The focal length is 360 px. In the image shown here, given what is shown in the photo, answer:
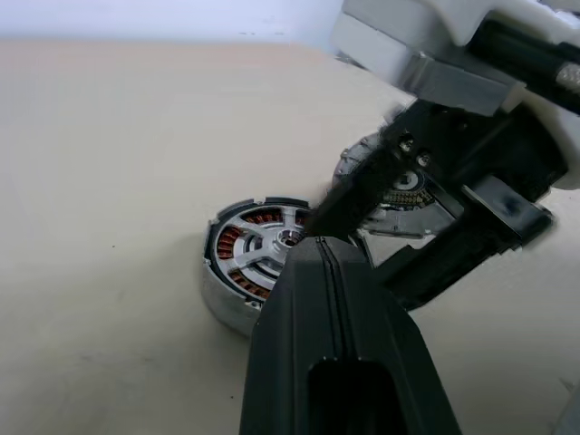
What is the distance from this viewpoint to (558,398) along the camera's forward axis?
0.18 metres

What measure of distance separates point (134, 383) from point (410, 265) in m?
0.12

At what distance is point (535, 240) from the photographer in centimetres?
11.1

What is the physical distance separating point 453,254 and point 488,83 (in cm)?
5.9

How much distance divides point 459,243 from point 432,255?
0.034 feet

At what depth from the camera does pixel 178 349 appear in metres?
0.16

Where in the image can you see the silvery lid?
(404, 189)

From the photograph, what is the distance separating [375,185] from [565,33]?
79 mm

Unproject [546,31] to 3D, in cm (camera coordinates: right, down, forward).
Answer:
(6.2, -4.4, 8.3)

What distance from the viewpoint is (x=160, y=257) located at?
204 millimetres

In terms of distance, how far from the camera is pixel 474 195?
0.393ft

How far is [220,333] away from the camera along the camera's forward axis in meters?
0.17

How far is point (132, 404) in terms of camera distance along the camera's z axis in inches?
5.37

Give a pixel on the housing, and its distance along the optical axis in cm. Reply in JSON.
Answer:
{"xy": [258, 263], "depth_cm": 18.2}

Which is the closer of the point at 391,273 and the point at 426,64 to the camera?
the point at 426,64

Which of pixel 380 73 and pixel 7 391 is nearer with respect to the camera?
pixel 380 73

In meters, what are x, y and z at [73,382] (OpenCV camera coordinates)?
(-0.086, 0.067, 0.139)

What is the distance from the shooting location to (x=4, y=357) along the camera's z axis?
0.14 metres

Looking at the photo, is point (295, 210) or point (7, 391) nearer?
point (7, 391)
